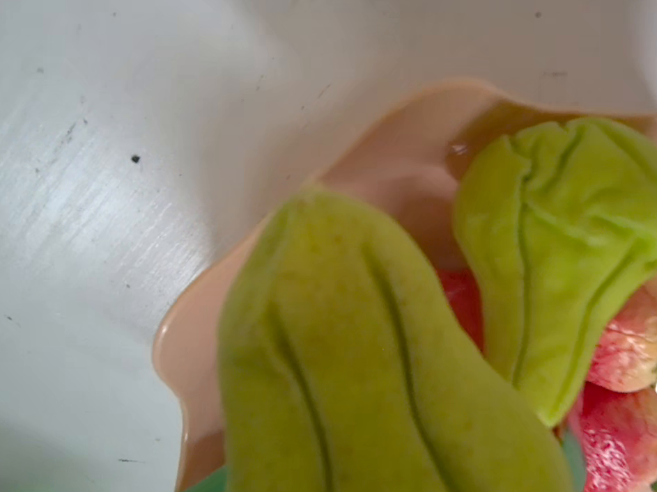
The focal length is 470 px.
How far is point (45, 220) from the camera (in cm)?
17.3
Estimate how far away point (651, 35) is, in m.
0.206
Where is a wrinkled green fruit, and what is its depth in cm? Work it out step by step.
Position in the image: (569, 214)
Endpoints: (459, 190), (626, 300)
Size in the image = sqrt((626 - 459)^2 + (300 - 190)^2) = 200 px
True size ≈ 5.7 cm
Depth = focal length * true size / size in the image = 470 * 5.7 / 200 = 13.4 cm
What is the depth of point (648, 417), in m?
0.207
